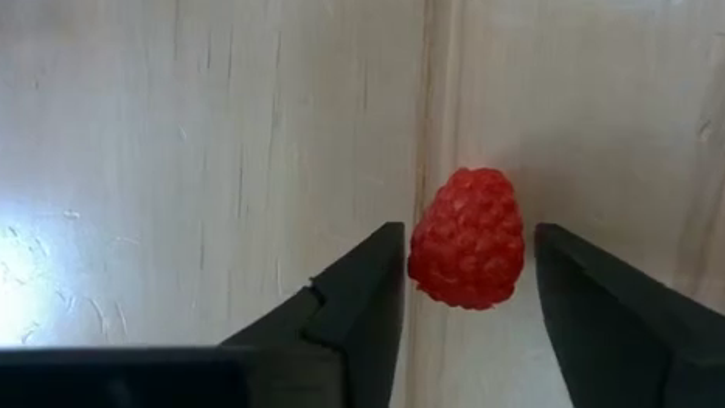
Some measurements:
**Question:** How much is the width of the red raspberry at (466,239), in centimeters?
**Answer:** 2.2 cm

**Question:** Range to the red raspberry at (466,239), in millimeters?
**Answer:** 96 mm

